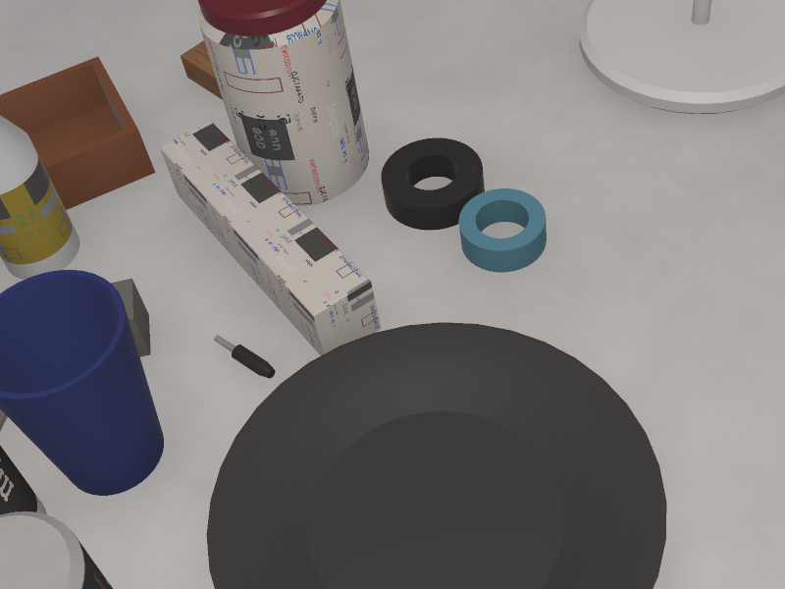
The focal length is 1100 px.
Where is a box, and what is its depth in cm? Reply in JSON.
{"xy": [272, 240], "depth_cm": 63.7}
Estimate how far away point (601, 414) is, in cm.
56.2
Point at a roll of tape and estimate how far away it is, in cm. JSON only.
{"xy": [507, 247], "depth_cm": 64.3}
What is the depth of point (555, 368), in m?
0.583
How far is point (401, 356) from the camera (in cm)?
60.5
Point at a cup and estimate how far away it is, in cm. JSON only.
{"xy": [92, 407], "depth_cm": 52.3}
